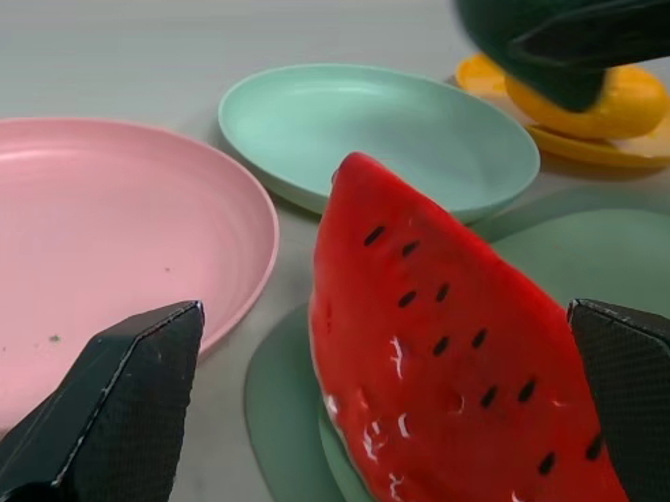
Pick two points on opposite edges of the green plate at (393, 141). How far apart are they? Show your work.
Physical size ≈ 18.4 cm
Edge pixels: (221, 131), (537, 151)
Apparent size = √((537 − 221)² + (151 − 131)²) = 317 px
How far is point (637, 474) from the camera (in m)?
0.080
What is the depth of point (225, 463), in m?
0.171
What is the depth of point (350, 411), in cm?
16.5
